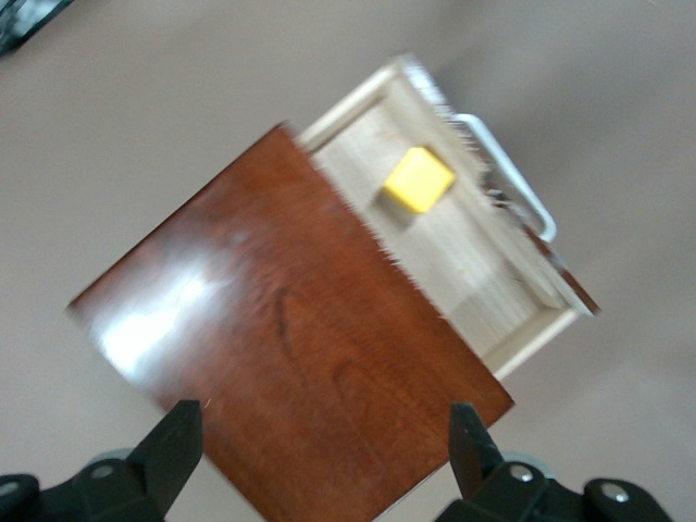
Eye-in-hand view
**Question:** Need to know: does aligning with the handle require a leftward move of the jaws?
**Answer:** no

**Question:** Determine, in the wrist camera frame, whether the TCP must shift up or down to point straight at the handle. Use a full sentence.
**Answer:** Going by the hand-eye camera, the hand must shift toward the handle up.

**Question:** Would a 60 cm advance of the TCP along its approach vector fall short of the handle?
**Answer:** no

